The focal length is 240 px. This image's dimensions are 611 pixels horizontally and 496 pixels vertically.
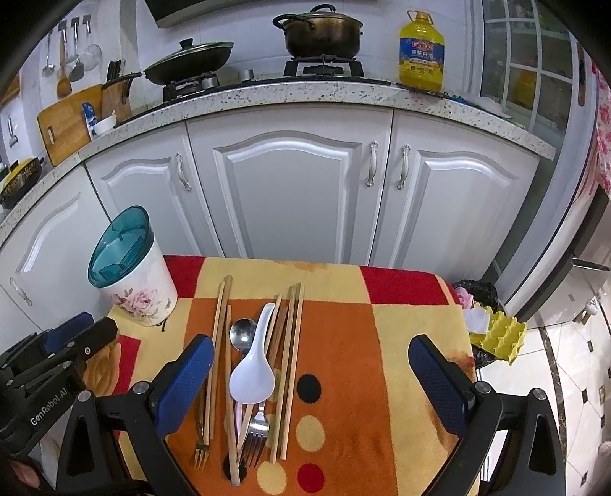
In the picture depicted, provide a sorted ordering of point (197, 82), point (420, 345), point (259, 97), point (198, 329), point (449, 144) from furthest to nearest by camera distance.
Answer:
point (197, 82) > point (449, 144) > point (259, 97) > point (198, 329) > point (420, 345)

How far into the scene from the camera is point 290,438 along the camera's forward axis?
20.3 cm

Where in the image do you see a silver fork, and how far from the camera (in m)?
(256, 435), 0.203 m

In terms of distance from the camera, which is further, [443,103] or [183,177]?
[183,177]

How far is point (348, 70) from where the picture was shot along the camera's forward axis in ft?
1.672

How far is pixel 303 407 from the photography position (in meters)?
0.227

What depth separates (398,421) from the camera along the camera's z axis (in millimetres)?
207

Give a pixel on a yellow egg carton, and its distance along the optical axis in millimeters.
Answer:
[500, 336], 485 millimeters

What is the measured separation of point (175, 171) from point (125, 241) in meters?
0.297

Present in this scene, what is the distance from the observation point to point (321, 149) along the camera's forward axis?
0.447 m

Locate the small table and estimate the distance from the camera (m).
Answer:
[412,327], 0.288 m

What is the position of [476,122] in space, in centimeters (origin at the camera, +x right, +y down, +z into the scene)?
(34.3, -30.2, 31.3)

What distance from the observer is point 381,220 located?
56.8cm

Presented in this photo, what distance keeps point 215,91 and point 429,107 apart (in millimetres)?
433

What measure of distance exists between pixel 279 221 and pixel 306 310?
342 mm

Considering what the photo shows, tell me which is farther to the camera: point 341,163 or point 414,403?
point 341,163

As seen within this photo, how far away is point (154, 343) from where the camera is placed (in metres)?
0.278

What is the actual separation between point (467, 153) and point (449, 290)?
1.088ft

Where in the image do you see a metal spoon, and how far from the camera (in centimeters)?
[242, 332], 27.5 centimeters

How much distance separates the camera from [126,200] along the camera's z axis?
0.557m

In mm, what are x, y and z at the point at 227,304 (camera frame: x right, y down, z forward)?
(-117, 49, 324)

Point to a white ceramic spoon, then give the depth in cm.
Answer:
(253, 372), 24.2 cm

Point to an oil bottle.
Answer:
(420, 50)
